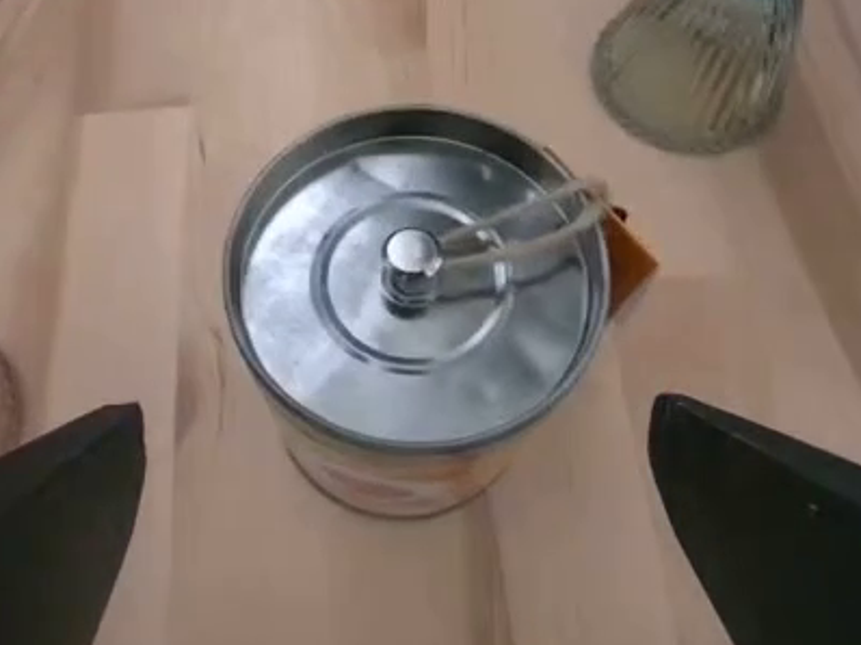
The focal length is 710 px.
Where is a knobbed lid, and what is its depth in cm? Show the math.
Pixel: (418, 356)
Edge pixels: (226, 279), (606, 279)
Apparent size = 606 − 226 = 380 px
Physical size ≈ 7.4 cm
Distance = focal length × physical size ÷ apparent size = 710 × 7.4 ÷ 380 = 13.8 cm
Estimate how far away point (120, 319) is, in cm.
23.6
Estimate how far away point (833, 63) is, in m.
0.267
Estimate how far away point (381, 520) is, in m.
0.208
